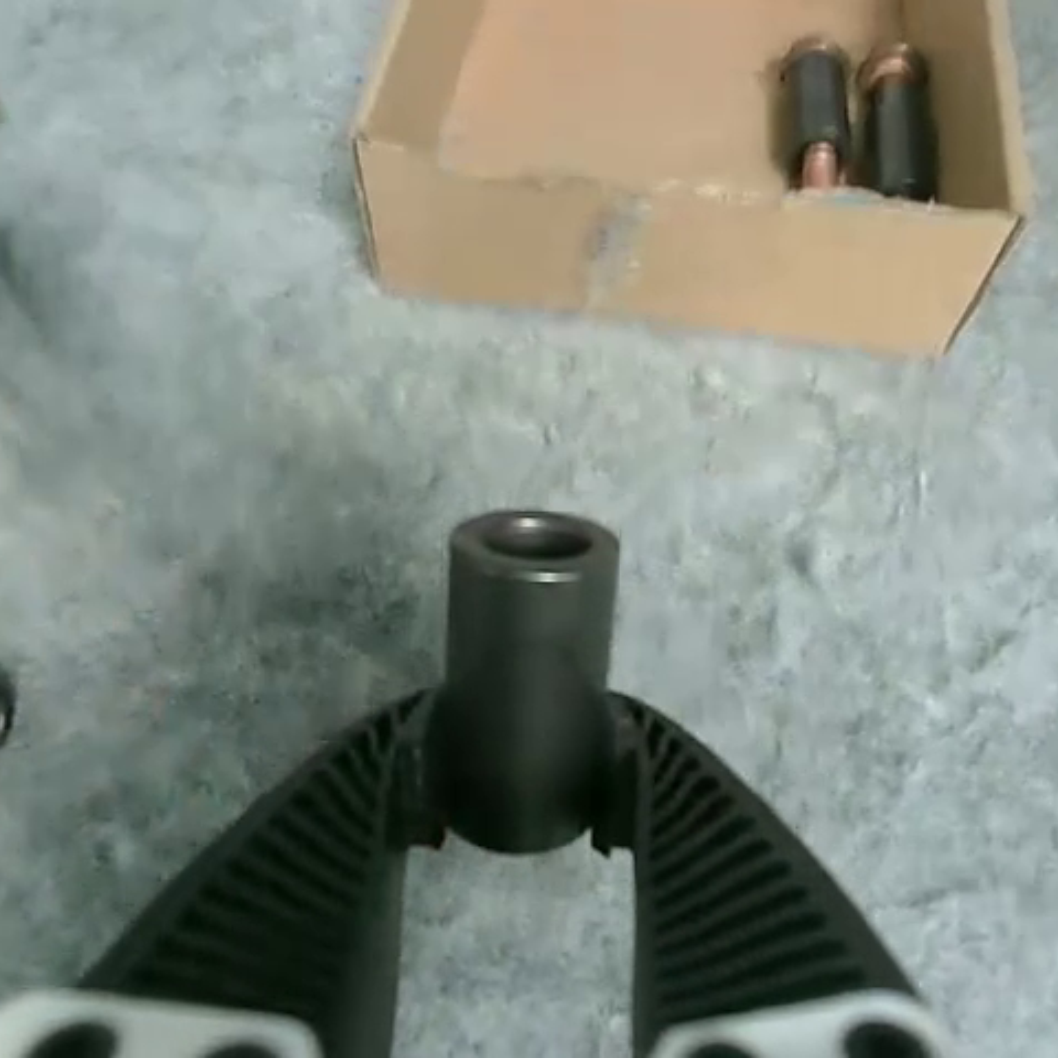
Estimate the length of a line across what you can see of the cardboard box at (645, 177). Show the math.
True size ≈ 15.0 cm
Endpoints: (358, 177), (1028, 177)
Size in pixels = 1028 − 358 = 670 px
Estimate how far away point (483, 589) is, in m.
0.096
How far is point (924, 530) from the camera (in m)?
0.234
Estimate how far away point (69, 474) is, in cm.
23.4
